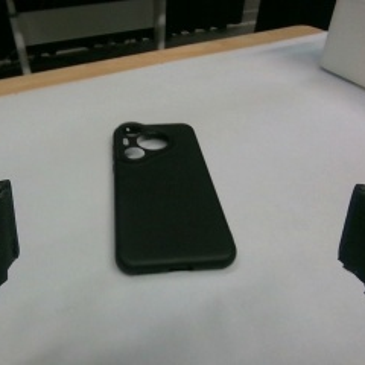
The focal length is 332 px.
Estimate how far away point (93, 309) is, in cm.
18.9
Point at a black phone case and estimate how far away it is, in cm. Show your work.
Position in the image: (169, 200)
Edge pixels: (114, 199), (214, 194)
Apparent span = sqrt((214 - 114)^2 + (199 - 194)^2) = 100 px
Real span ≈ 7.5 cm
Depth = focal length * real span / apparent span = 332 * 7.5 / 100 = 24.9 cm
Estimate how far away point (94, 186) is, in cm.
26.8
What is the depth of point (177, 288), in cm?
20.0
